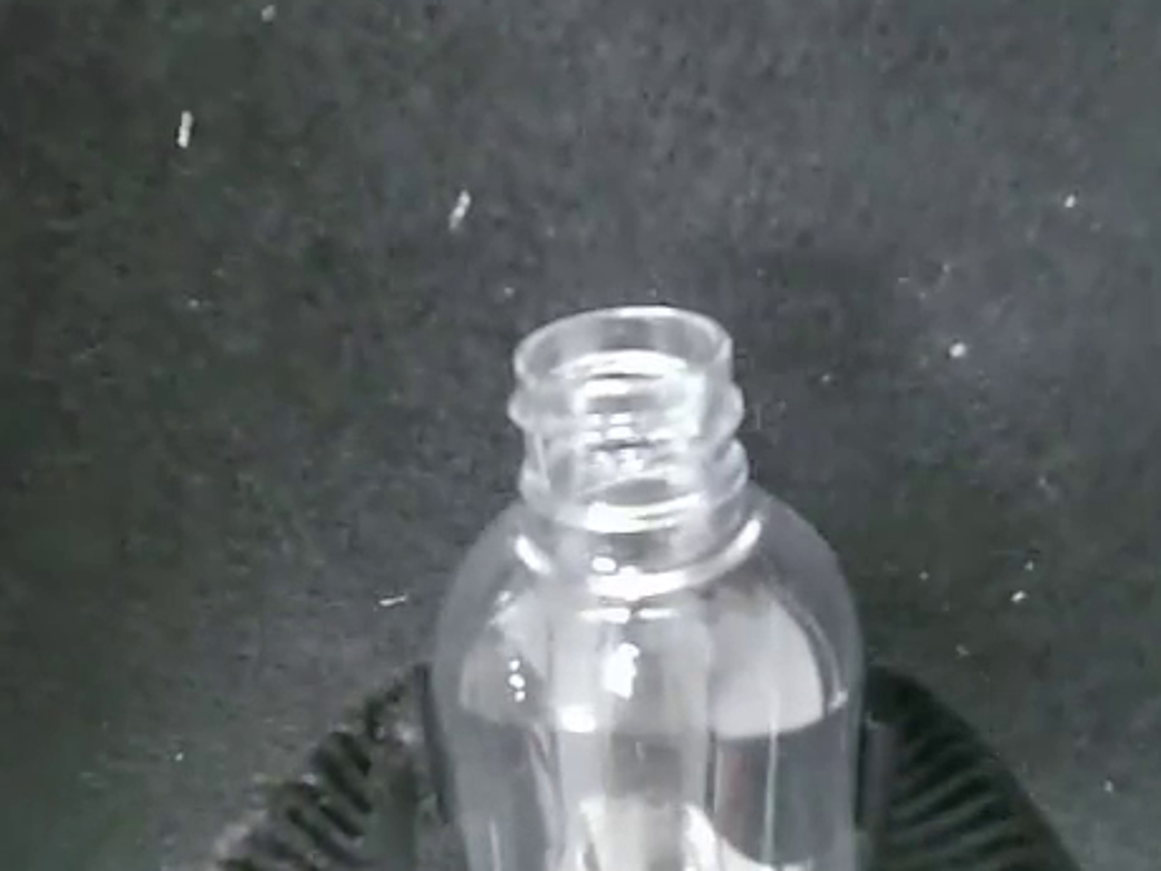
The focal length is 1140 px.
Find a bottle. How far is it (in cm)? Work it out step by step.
Position in the image: (644, 672)
Endpoints: (442, 740), (854, 740)
Span in pixels = 854 - 442 = 412 px
True span ≈ 4.3 cm
Depth = focal length * true span / span in pixels = 1140 * 4.3 / 412 = 11.9 cm
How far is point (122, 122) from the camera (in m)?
0.117
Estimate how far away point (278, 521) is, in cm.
13.7
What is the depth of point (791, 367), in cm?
12.6
